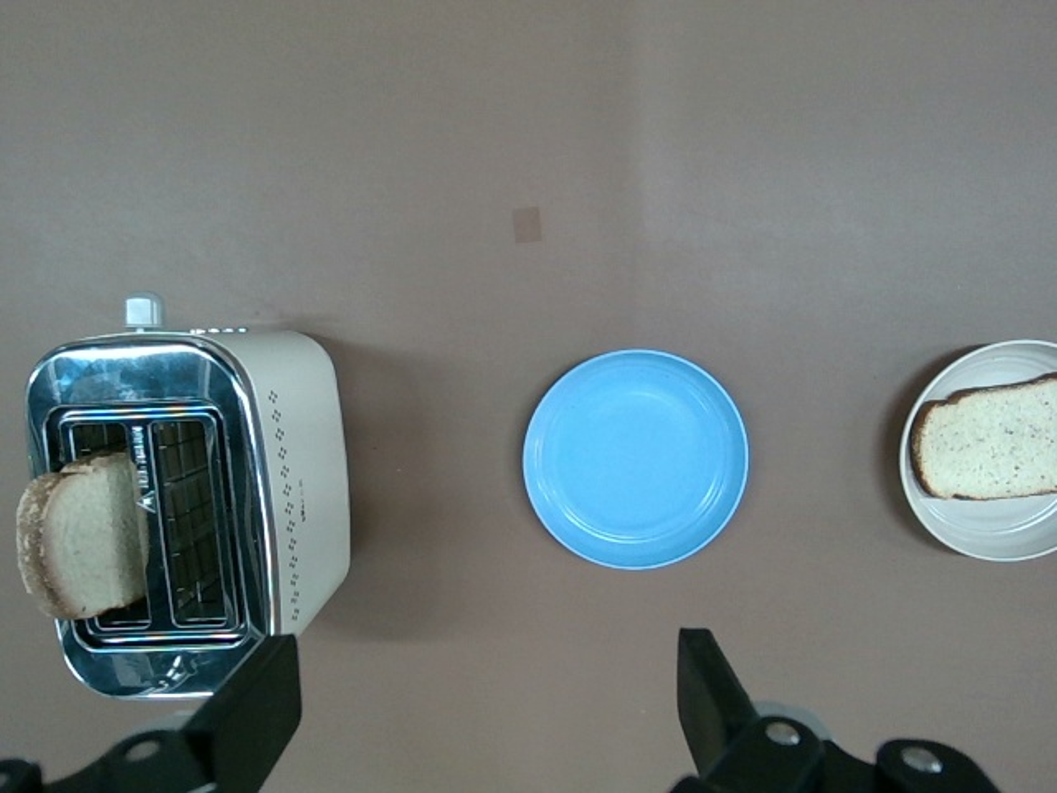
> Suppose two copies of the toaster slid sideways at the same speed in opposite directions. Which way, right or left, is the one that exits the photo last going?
right
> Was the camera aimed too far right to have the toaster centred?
yes
